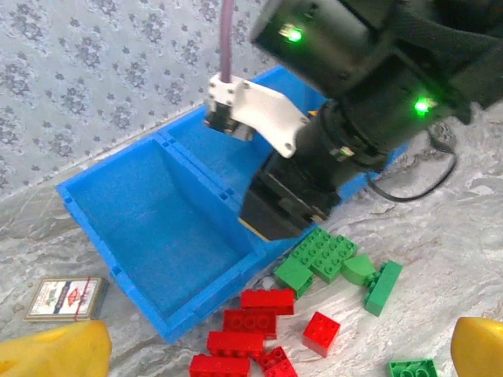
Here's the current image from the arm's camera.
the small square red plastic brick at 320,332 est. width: 3cm
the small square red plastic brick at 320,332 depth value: 38cm
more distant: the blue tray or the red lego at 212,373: the blue tray
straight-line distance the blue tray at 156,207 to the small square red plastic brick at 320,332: 32cm
